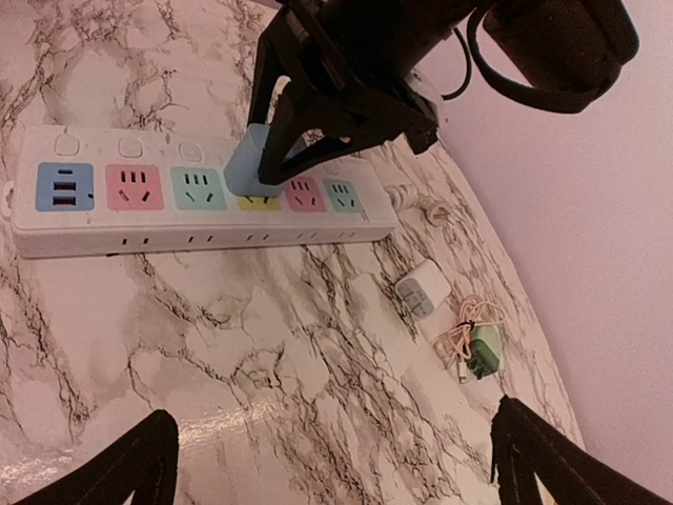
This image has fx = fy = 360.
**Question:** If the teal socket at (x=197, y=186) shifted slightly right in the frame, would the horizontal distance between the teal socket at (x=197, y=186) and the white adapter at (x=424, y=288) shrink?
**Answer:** yes

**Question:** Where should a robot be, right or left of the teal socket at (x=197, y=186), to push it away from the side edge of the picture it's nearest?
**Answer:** left

